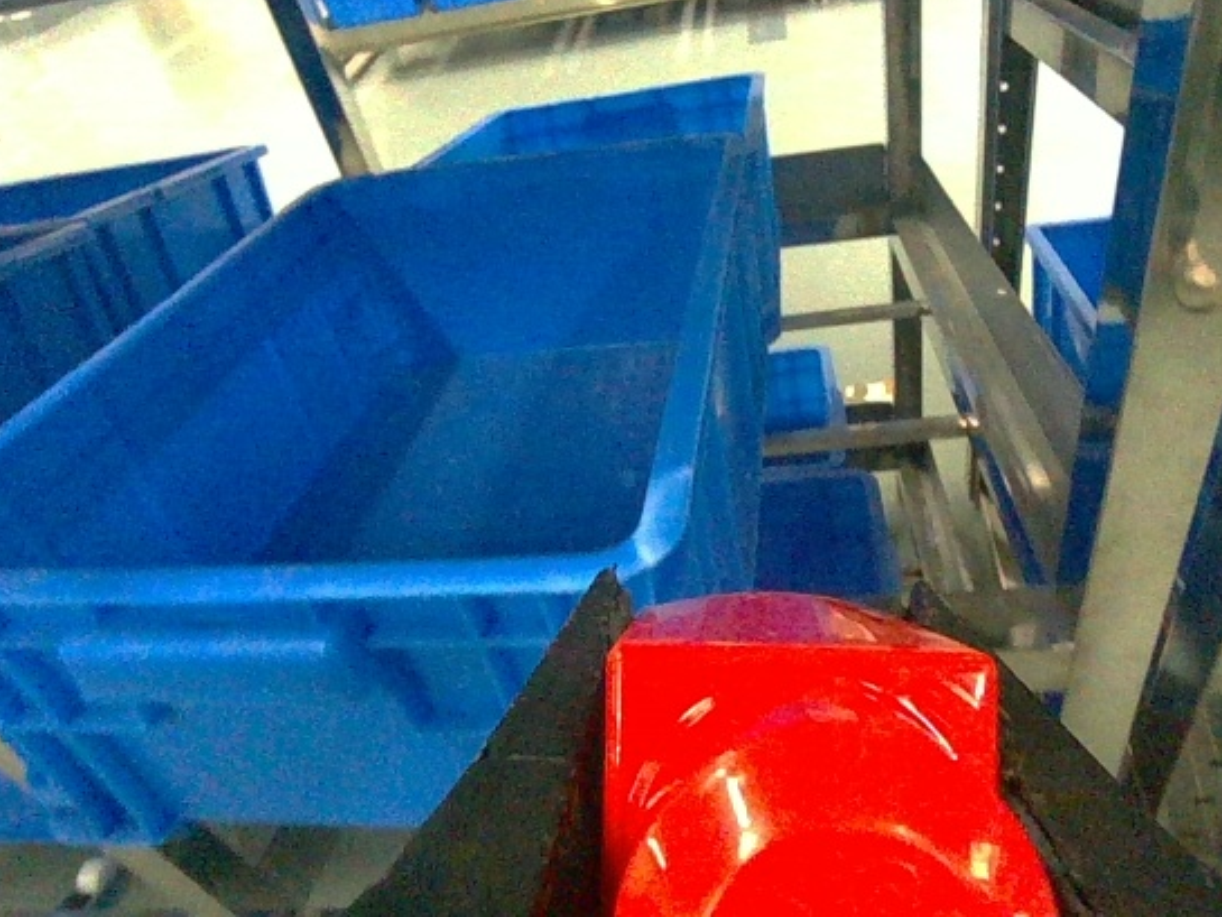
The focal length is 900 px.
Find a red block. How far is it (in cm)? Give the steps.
Location: (801, 761)
Opposite edges: (604, 754), (1001, 754)
Size in pixels = 1001 - 604 = 397 px
Actual size ≈ 3.1 cm
Distance = focal length · actual size / size in pixels = 900 · 3.1 / 397 = 7.0 cm
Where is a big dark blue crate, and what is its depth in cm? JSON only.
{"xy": [355, 471], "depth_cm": 63.4}
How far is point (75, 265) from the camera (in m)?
0.807
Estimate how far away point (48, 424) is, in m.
0.420
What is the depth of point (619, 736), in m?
0.069
